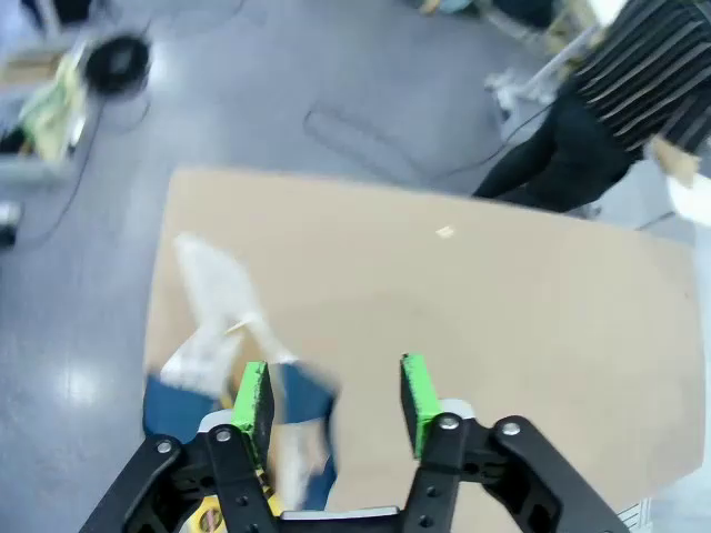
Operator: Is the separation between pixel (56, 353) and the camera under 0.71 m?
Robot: No.
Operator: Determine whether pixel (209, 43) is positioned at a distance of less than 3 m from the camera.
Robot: Yes.
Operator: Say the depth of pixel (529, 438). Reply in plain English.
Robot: 0.10 m from the camera.
